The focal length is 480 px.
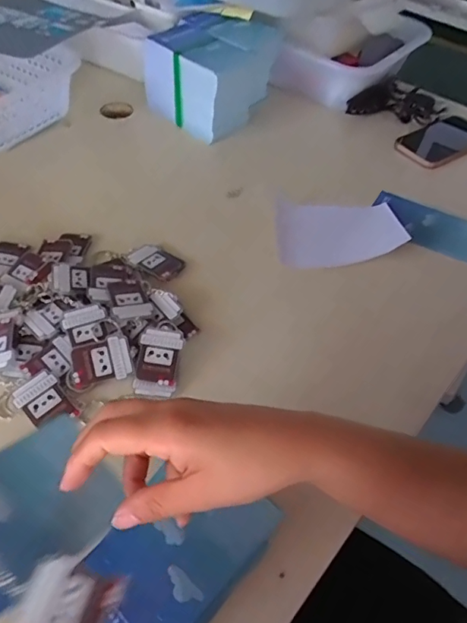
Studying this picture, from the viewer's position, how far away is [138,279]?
48.8cm

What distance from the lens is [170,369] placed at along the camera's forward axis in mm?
430

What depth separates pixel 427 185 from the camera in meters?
0.943

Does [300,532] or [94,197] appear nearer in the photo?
[300,532]

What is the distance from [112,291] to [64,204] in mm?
469

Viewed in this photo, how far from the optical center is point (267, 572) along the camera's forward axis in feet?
1.113

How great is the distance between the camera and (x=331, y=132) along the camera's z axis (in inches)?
33.86

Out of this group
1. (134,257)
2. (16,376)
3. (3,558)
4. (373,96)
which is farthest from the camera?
(373,96)

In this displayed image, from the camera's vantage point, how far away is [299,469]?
0.263 metres

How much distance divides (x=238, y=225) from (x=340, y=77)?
0.331 meters

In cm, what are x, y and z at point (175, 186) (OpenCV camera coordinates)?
(-9.8, -21.3, 82.0)

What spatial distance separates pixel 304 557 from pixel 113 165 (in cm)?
67.9

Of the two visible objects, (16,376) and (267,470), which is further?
(16,376)

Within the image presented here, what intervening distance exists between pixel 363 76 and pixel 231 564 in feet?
2.212

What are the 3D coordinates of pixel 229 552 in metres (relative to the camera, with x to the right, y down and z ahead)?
(-0.003, 0.168, 0.331)

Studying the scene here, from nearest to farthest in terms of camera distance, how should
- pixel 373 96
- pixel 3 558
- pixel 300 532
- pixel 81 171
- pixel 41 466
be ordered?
pixel 3 558 → pixel 41 466 → pixel 300 532 → pixel 373 96 → pixel 81 171

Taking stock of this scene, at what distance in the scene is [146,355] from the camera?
0.432 meters

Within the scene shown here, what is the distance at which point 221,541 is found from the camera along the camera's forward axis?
33.3 cm

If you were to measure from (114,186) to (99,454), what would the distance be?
2.192ft

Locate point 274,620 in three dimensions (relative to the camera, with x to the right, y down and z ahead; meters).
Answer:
(0.028, 0.211, 0.323)

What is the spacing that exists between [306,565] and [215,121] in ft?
1.829

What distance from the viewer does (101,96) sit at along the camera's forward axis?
0.761 meters

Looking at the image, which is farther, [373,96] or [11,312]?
[373,96]
